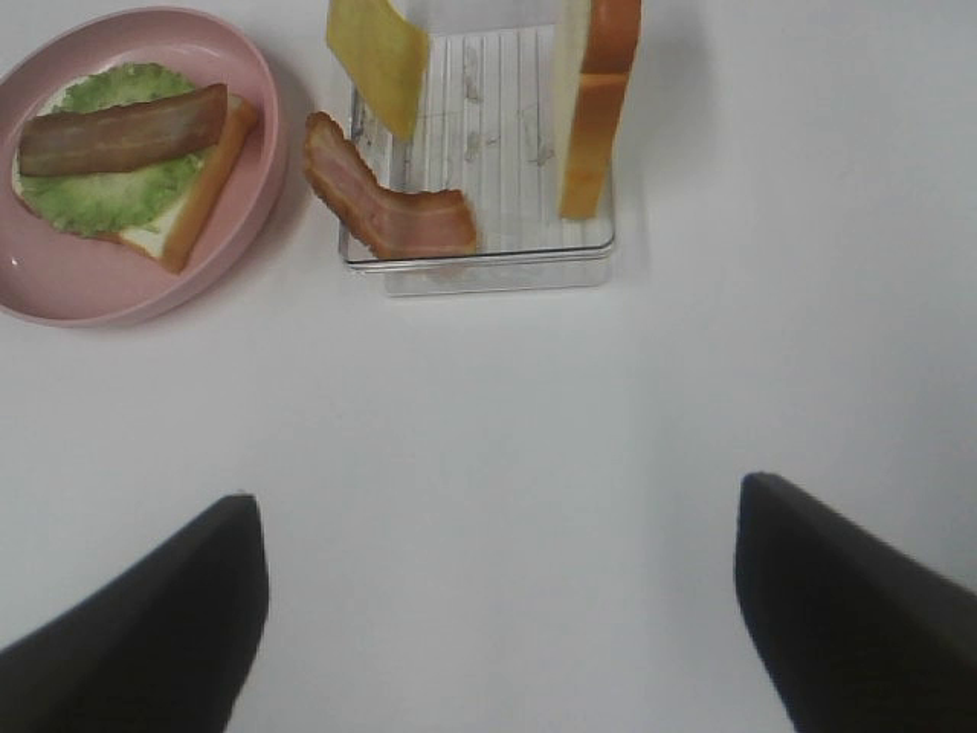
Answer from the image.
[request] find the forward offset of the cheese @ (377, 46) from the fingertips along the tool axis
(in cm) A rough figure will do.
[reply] 34 centimeters
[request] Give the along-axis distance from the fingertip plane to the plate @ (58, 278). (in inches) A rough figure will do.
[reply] 13 inches
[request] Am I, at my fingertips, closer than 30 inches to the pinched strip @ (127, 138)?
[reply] Yes
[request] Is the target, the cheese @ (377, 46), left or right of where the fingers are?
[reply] Left
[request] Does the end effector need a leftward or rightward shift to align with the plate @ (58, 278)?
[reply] Left
